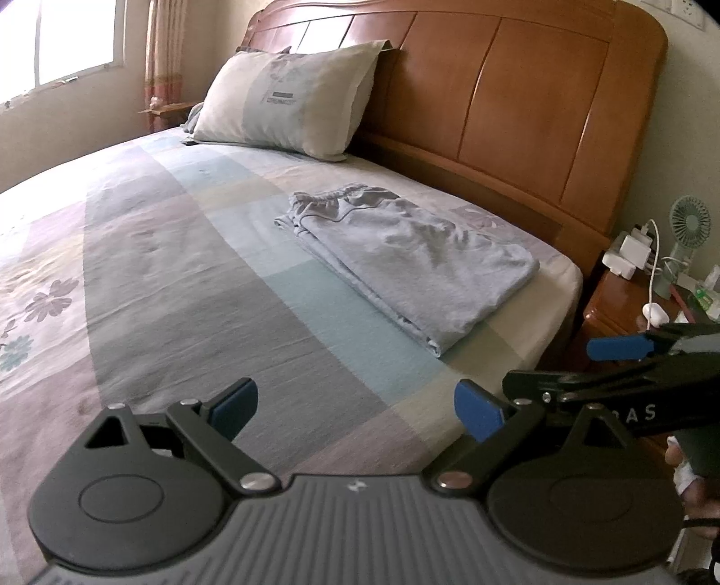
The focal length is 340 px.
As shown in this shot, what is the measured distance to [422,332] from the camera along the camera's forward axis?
34.7cm

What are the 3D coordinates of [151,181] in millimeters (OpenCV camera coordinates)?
(-505, -299, 675)

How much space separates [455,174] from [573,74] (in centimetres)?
35.7

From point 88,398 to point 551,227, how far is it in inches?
30.01

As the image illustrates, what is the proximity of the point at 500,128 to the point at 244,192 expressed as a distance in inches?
21.41

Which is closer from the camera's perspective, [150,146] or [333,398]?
[333,398]

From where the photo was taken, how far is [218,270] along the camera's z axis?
1.391 feet

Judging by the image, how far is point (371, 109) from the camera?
81.4 cm

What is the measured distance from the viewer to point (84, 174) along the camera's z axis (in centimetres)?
77.4

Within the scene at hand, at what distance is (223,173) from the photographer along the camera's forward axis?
710mm

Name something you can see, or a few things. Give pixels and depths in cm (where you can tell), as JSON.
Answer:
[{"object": "bed", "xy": [179, 279], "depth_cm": 40.3}, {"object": "small fan", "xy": [688, 224]}, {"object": "wooden headboard", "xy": [517, 104], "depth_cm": 53.2}, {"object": "pillow", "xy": [288, 99], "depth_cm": 74.8}]

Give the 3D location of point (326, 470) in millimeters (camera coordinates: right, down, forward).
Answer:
(-24, 133, 244)

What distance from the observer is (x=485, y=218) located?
622 millimetres

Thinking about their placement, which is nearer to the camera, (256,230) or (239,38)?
(256,230)

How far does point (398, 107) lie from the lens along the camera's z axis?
749 millimetres

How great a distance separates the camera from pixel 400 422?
11.21 inches

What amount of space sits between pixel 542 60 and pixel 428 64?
28.7 cm

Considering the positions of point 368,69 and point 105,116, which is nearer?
point 368,69
